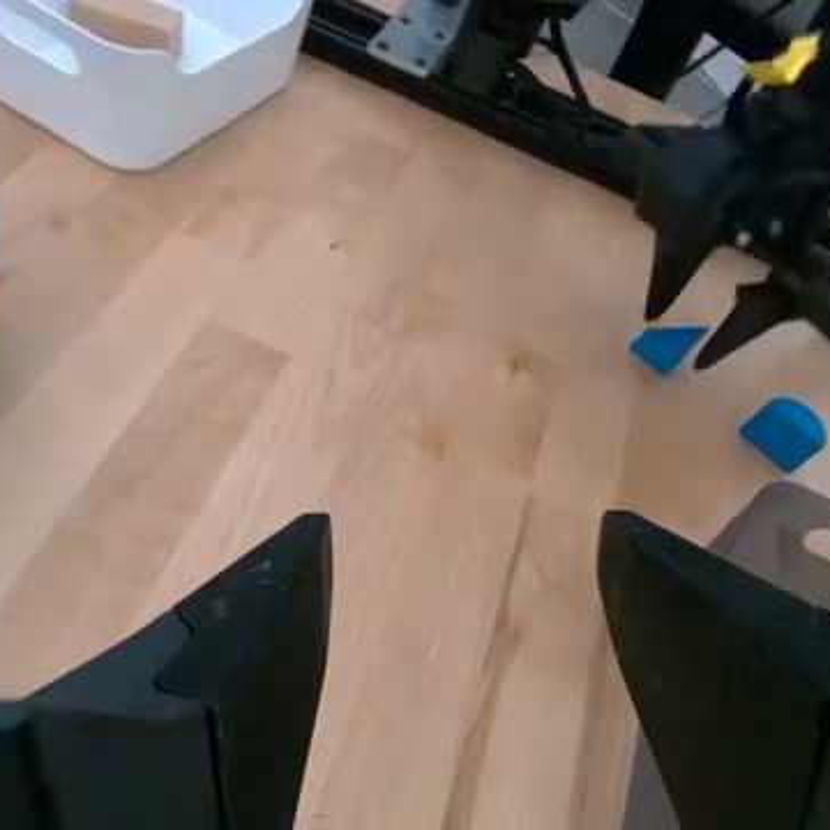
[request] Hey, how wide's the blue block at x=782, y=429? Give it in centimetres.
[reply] ~3.7 centimetres
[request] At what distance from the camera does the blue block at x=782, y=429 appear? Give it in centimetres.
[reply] ~42.6 centimetres
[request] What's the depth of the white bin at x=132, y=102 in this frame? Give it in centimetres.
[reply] ~39.6 centimetres
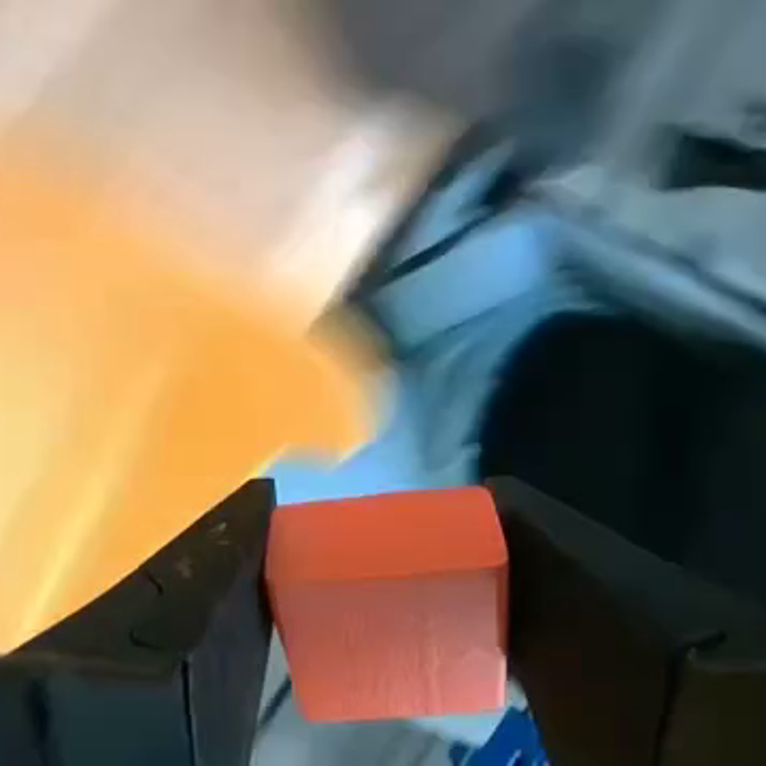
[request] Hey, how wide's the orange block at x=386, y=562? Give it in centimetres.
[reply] ~2.8 centimetres
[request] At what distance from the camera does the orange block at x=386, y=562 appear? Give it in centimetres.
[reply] ~8.3 centimetres
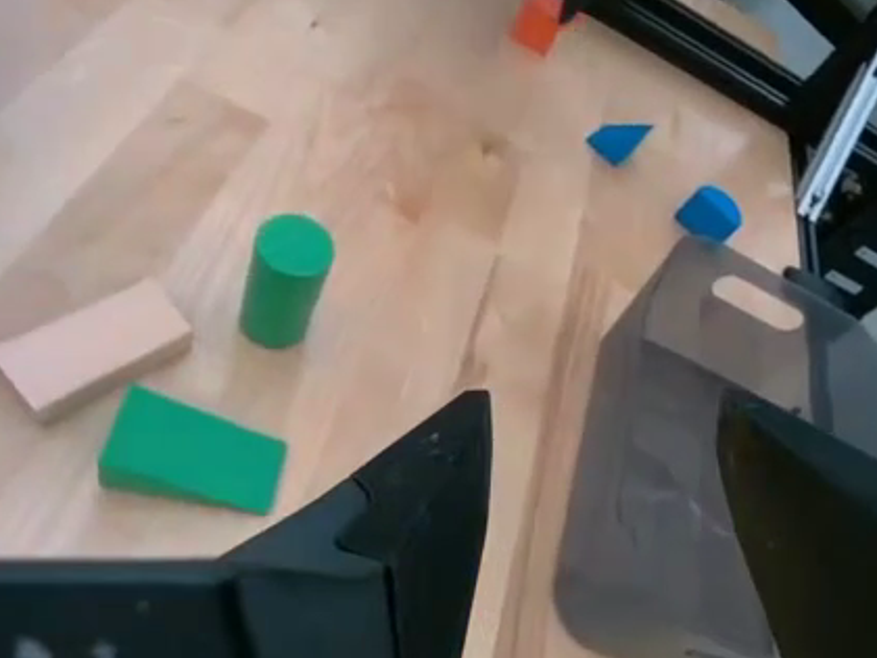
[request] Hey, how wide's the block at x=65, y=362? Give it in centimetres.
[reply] ~3.2 centimetres
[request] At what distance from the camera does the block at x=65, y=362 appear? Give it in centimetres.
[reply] ~24.4 centimetres
